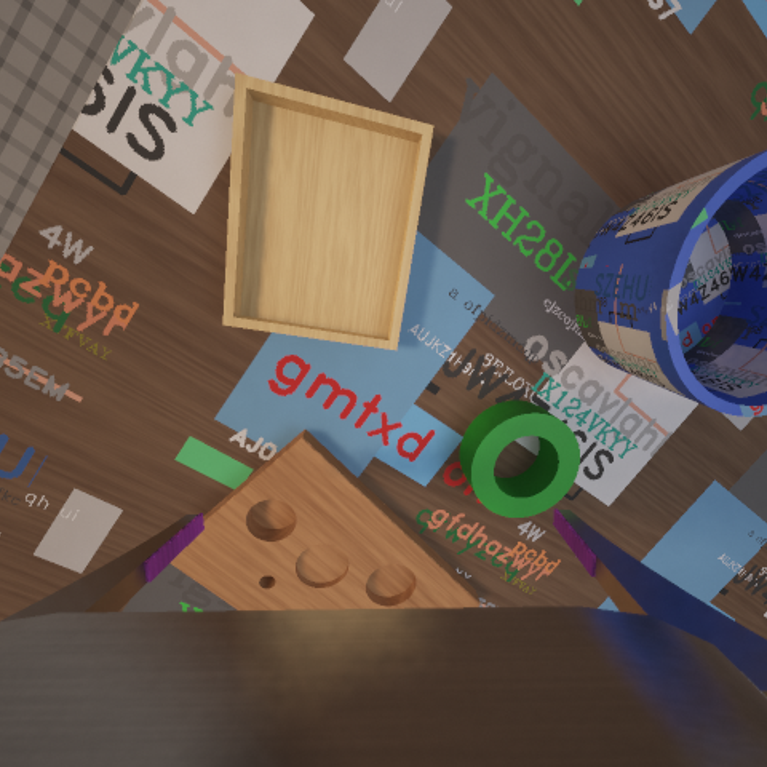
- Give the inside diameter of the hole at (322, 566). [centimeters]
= 2.5
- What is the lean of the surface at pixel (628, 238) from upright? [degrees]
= 4
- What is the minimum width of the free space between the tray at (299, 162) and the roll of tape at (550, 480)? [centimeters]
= 5.5
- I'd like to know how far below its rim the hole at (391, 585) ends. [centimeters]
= 0.6
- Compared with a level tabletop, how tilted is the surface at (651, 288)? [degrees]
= 87
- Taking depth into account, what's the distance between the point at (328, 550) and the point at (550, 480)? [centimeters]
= 11.3
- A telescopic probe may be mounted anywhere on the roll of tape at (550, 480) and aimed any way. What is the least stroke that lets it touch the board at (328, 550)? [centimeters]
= 3.9
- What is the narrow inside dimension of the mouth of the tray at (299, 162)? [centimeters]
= 6.1
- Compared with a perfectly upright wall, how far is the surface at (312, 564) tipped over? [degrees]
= 90
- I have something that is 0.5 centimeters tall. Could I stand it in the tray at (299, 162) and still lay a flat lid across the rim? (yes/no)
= yes
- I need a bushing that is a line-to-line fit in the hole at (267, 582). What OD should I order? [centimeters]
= 0.8
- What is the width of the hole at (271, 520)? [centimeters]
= 2.2
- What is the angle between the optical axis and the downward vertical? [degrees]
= 16
